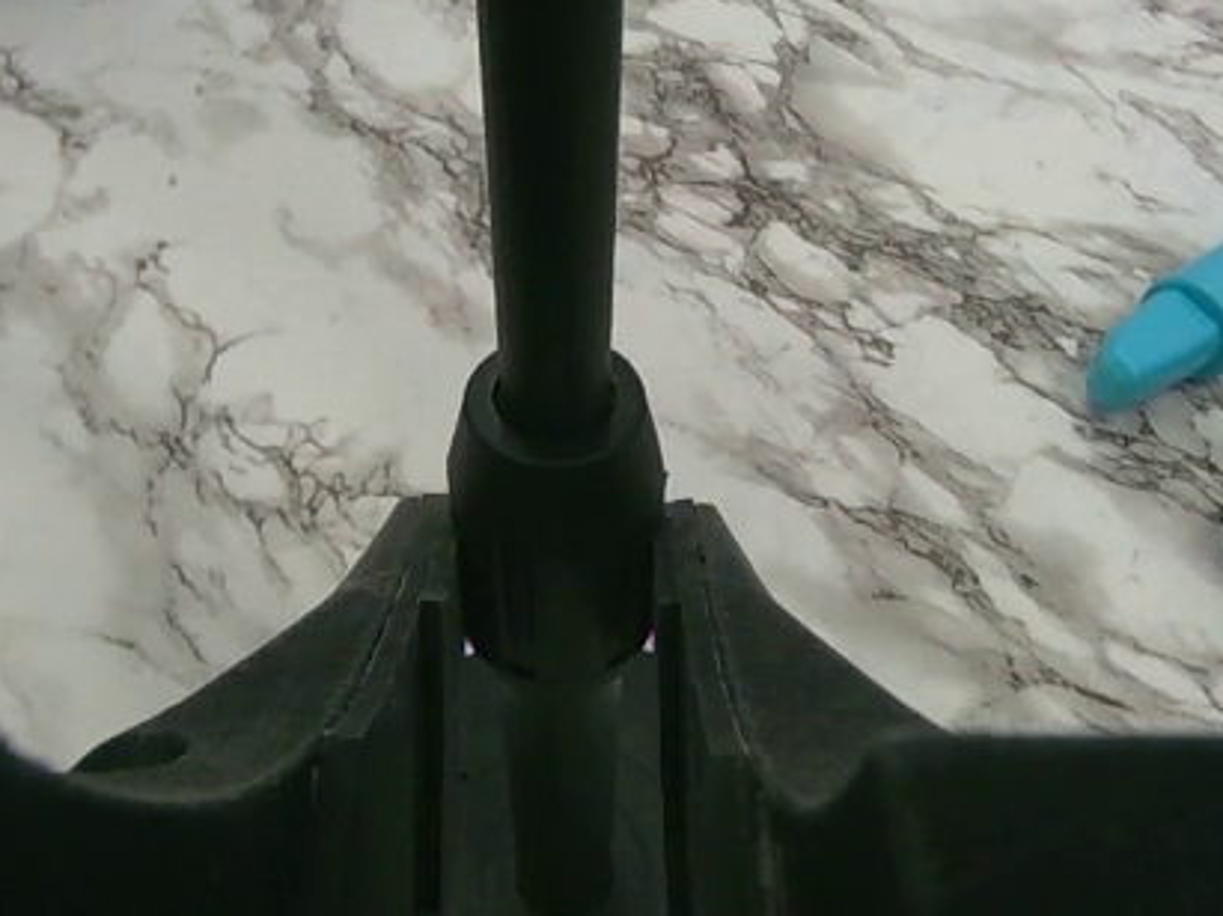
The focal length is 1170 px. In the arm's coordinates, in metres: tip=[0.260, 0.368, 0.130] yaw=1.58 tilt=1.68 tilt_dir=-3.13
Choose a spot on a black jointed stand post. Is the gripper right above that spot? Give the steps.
Black jointed stand post: pixel (566, 852)
Spot straight below the gripper: (559, 907)
Gap right in the picture ≈ 0.001 m
Gap up in the picture ≈ -0.008 m (measured parallel to the ground, though from here the point appears above the landing spot)
Picture right, in the arm's axes = (cos(yaw), sin(yaw)) = (cos(1.58), sin(1.58)) = (-0.009, 1.000)
Picture up, in the arm's axes = (-sin(yaw), cos(yaw)) = (-1.000, -0.009)
Move = gap right · picture right + gap up · picture up = 0.001 · (-0.009, 1.000) + (-0.008) · (-1.000, -0.009) = (0.008, 0.001) m
New position = tip + move = (0.260, 0.368) + (0.008, 0.001) = (0.268, 0.369) m
Distance to move = √(0.008² + 0.001²) = 0.008 m
Lined up (within 0.02 m)? 0.008 < 0.02, so yes
